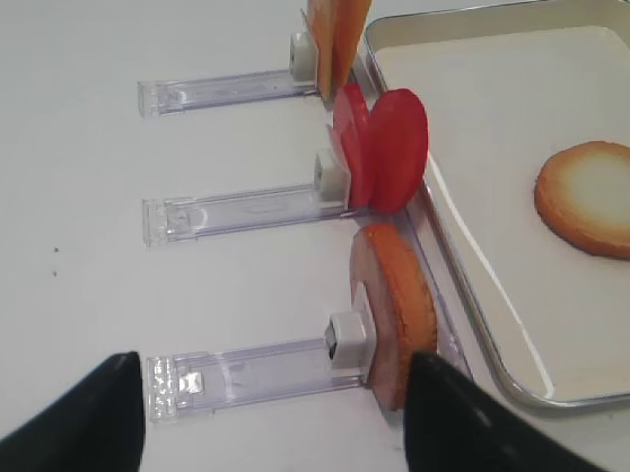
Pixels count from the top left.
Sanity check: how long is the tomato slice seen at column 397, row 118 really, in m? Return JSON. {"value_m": 0.080}
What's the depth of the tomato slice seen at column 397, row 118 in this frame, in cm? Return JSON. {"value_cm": 36.0}
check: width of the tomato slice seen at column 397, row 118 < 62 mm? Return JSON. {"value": true}
